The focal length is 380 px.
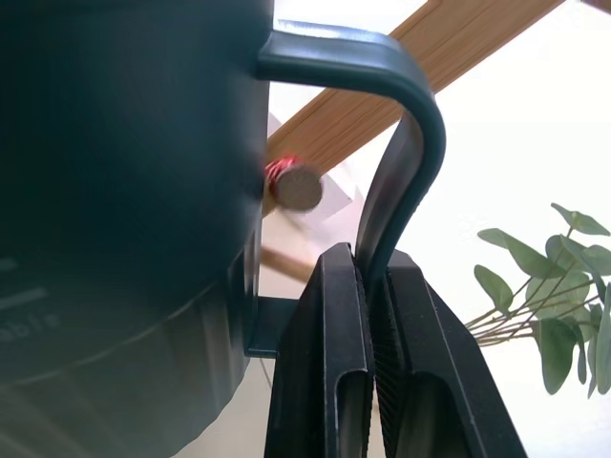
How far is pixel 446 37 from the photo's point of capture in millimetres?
117

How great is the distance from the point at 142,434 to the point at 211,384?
0.020 m

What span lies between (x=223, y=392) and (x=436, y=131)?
0.292 feet

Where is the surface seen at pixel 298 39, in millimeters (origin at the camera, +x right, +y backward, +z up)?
(0, -59, 30)

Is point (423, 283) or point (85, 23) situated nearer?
point (85, 23)

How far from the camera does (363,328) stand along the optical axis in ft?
0.210

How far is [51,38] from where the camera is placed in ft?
0.146

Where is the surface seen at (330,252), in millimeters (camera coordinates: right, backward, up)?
(7, -83, -5)

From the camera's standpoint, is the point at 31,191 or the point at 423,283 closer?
the point at 31,191

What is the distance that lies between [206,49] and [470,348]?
63 millimetres

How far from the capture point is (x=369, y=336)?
6.3cm

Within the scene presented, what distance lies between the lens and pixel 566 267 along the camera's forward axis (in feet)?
1.221

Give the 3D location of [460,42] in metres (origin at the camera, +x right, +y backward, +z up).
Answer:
(0.051, -0.120, 0.060)

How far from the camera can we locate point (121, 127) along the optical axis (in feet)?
0.176

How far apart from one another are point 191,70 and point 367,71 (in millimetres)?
26

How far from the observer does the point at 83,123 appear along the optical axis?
0.051 metres

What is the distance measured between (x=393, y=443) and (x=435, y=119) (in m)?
0.055

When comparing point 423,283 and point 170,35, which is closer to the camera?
point 170,35

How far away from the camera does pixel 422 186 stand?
0.063 m

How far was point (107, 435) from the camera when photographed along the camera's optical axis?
0.283 ft
